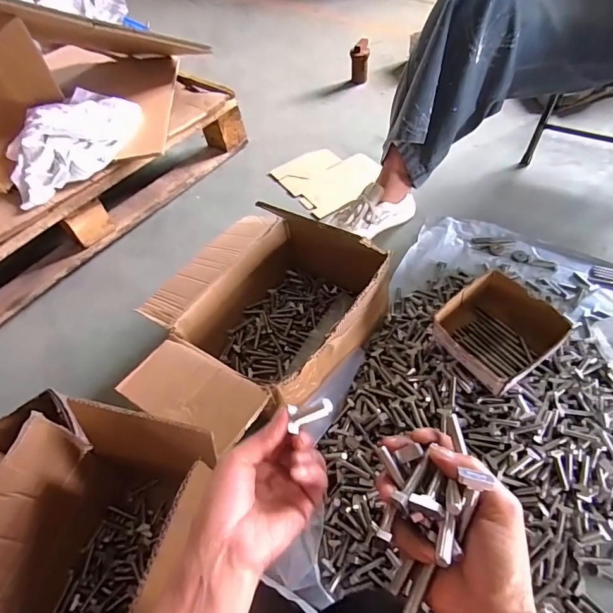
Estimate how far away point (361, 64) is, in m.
1.369
